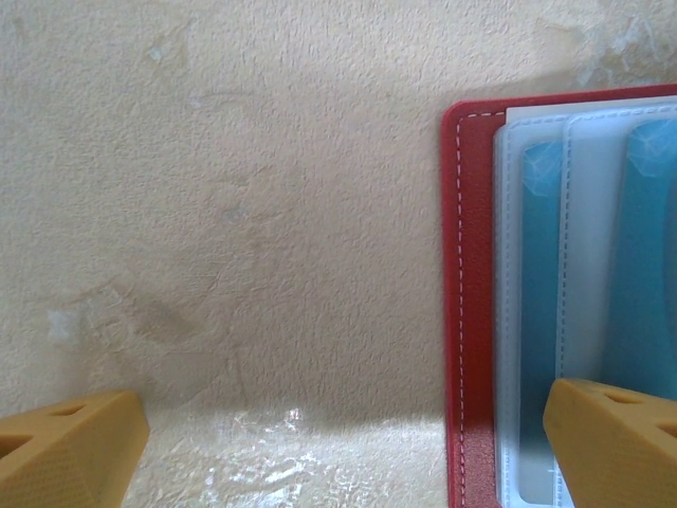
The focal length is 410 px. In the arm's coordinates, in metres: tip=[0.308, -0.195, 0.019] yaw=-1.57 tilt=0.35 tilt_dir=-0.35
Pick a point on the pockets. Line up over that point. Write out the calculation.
Pockets: pixel (571, 212)
Going straight down, the gripper lands at: (335, 391)
Gap right in the image ≈ 0.049 m
Gap up in the image ≈ 0.043 m
Image right, in the arm's axes = (cos(yaw), sin(yaw)) = (cos(-1.57), sin(-1.57)) = (0.001, -1.000)
Image up, in the arm's axes = (-sin(yaw), cos(yaw)) = (1.000, 0.001)
Move = gap right × image right + gap up × image up = 0.049 × (0.001, -1.000) + 0.043 × (1.000, 0.001) = (0.043, -0.049) m
Goal = tip + move = (0.308, -0.195) + (0.043, -0.049) = (0.351, -0.244) m
Length of the move = √(0.043² + (-0.049)²) = 0.065 m
Lined up to begin with (within 0.02 m)? 0.065 ≥ 0.02, so no
